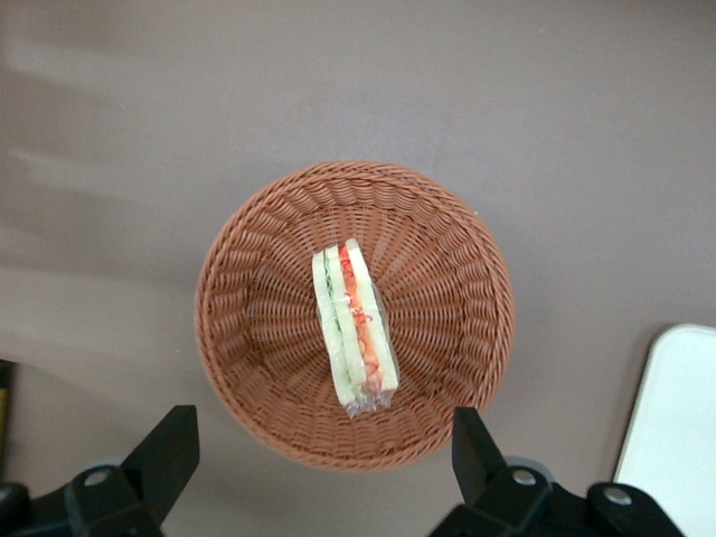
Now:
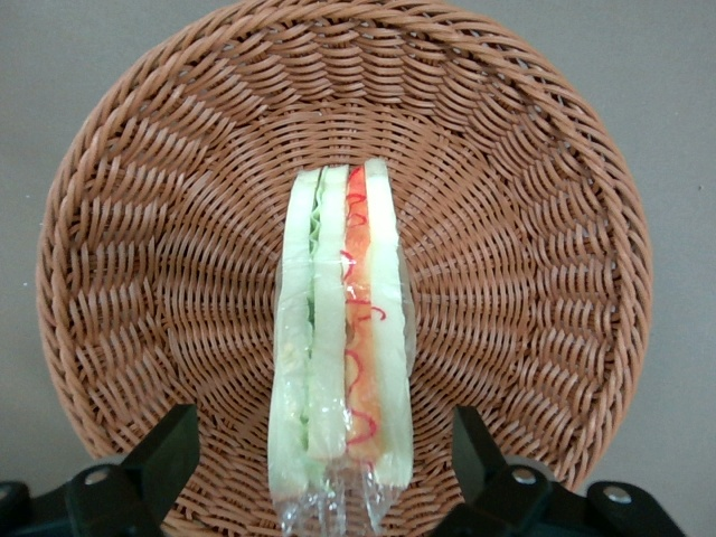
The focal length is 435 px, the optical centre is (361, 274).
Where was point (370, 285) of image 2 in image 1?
[362, 306]
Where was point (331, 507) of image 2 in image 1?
[366, 402]
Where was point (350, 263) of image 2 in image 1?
[350, 298]
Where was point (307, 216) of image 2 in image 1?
[323, 279]
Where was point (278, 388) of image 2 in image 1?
[332, 361]
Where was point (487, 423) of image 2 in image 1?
[451, 361]
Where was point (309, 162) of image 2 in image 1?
[316, 246]
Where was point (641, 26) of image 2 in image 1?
[476, 123]
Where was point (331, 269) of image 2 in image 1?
[342, 303]
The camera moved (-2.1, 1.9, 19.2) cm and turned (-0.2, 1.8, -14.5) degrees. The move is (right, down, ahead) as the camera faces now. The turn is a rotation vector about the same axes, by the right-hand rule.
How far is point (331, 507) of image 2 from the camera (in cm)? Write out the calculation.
Match in image 1: (366, 402)
Lens distortion: small
With the camera's turn undone = (366, 402) rotated by (0.2, -1.8, 14.5) degrees = (320, 396)
Shift in y = 396 − 507 = -111 px
Pixels from centre = 396 − 274 = 122 px
Depth = (focal length × move down − pixels from centre × move ahead) ÷ shift = (435 × 1.9 − 122 × 19.2) ÷ (-111) = (826.5 − 2342.4) ÷ (-111) = -1515.9 ÷ (-111) = 13.7 cm
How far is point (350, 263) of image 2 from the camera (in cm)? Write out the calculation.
Match in image 1: (350, 298)
Lens distortion: small
With the camera's turn undone = (350, 298) rotated by (0.2, -1.8, 14.5) degrees = (331, 291)
Shift in y = 291 − 263 = 28 px
Pixels from centre = 291 − 274 = 17 px
Depth = (focal length × move down − pixels from centre × move ahead) ÷ shift = (435 × 1.9 − 17 × 19.2) ÷ 28 = (826.5 − 326.4) ÷ 28 = 500.1 ÷ 28 = 17.9 cm
